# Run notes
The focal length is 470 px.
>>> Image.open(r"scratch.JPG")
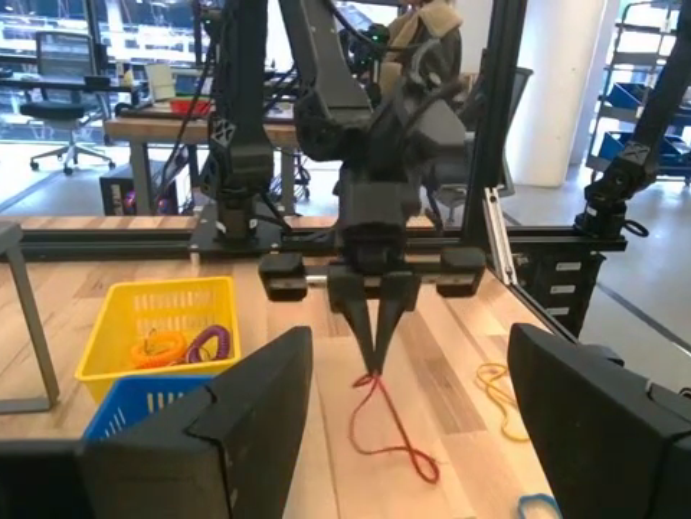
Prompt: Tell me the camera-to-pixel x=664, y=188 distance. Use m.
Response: 4.8 meters

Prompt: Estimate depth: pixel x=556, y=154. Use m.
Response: 4.0 meters

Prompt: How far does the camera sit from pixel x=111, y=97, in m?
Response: 3.8 meters

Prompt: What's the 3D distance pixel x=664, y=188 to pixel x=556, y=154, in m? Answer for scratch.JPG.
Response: 1.8 meters

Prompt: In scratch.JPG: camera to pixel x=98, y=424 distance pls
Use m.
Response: 0.3 meters

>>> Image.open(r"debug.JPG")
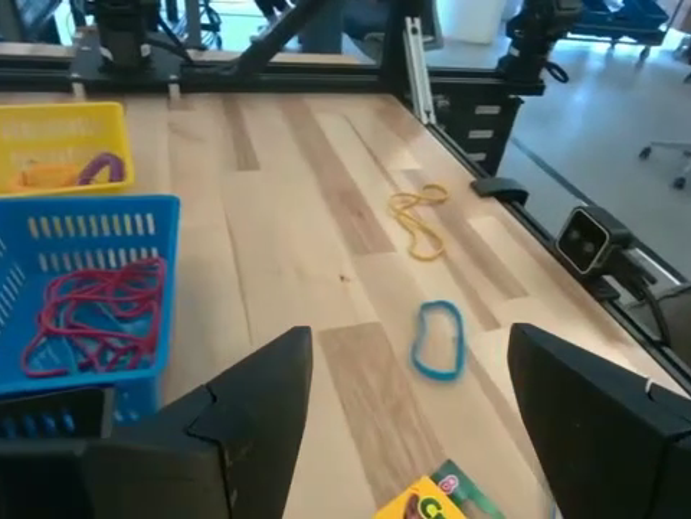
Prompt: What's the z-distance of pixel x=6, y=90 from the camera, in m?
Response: 0.6 meters

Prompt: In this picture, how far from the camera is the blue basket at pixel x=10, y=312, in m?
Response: 0.3 meters

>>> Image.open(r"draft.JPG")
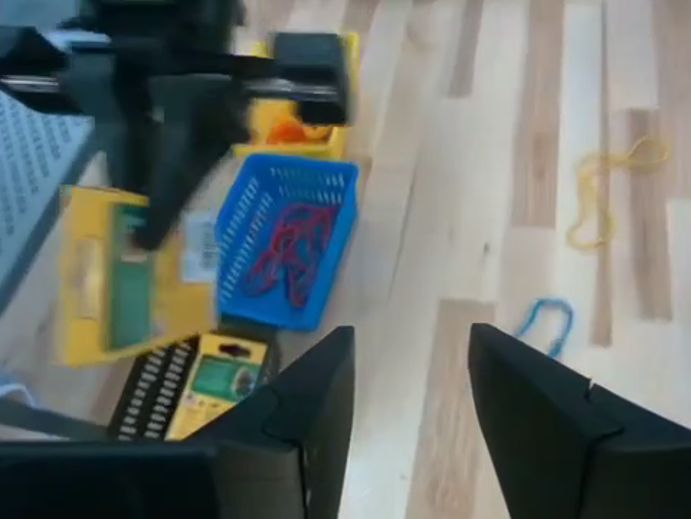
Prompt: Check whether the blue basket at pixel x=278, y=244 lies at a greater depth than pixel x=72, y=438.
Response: Yes

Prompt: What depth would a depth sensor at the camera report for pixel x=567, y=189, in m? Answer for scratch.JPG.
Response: 4.2 meters

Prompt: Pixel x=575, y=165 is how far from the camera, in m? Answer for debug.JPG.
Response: 2.6 meters

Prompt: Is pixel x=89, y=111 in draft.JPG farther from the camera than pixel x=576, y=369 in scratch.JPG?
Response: Yes

